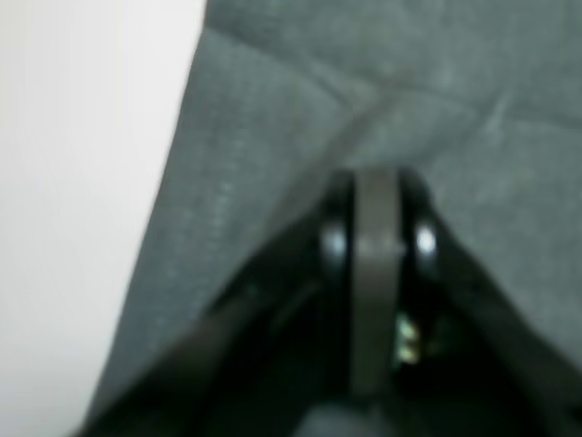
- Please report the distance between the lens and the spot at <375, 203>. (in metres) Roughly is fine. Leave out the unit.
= 0.10
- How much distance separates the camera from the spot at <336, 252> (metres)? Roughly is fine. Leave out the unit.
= 0.10
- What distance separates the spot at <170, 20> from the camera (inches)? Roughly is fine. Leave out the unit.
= 6
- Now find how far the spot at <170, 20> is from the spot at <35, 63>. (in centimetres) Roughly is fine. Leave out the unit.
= 4
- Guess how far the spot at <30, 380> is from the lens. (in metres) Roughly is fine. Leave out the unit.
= 0.13
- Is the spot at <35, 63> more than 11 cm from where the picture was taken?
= Yep.
